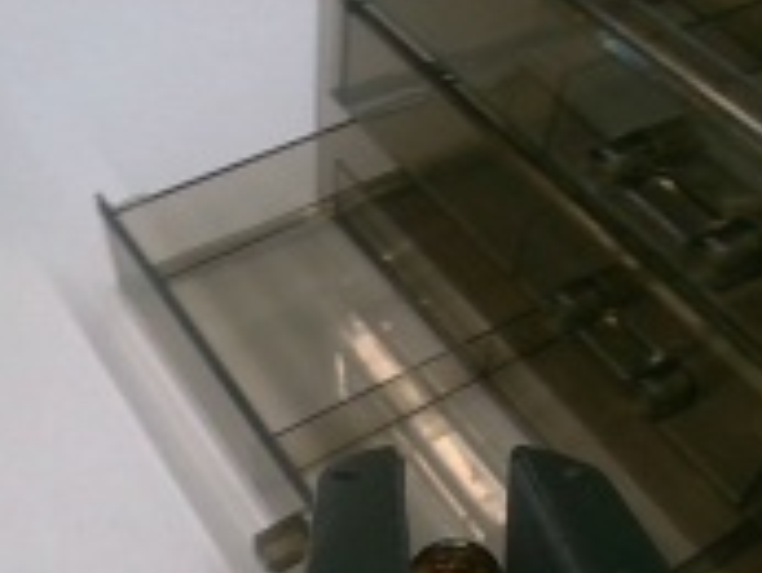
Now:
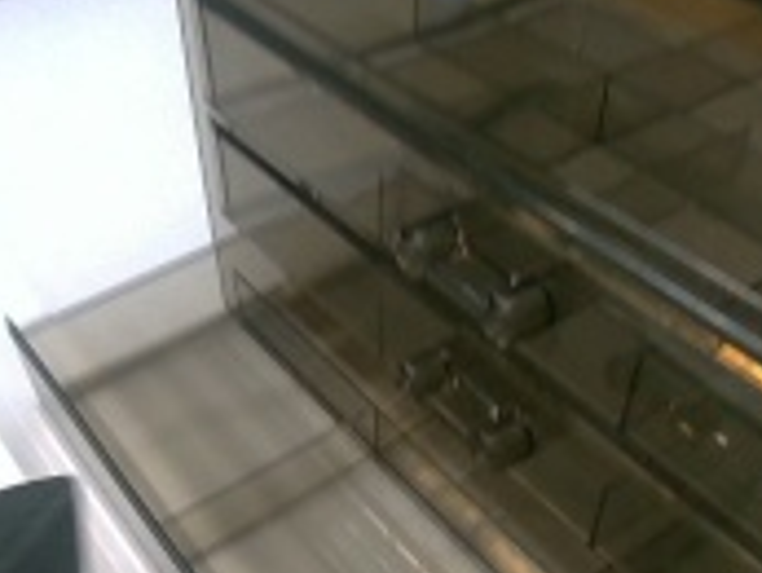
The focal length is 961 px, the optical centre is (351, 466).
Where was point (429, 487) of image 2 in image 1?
[538, 413]
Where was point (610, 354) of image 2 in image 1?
out of view
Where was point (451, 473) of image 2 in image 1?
[574, 406]
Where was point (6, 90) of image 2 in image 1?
out of view
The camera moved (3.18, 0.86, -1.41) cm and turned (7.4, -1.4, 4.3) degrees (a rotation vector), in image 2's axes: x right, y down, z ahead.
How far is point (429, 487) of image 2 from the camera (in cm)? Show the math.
Same point in image 1: (538, 413)
Lens distortion: small
Corrected for the turn = (538, 413) rotated by (-7.4, 1.4, -4.3) degrees = (563, 522)
Shift in x = 563 - 429 = 134 px
Pixels from centre = 563 - 351 = 212 px
Depth = (focal length * move right - pixels from centre * move ahead) / shift = (961 * 3.18 - 212 * (-1.41)) / 134 = (3055.98 - (-298.92)) / 134 = 3354.9 / 134 = 25.0 cm
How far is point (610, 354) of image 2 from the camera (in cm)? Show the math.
Same point in image 1: out of view, so can't triangulate
Depth by eye ≈ 16.2 cm
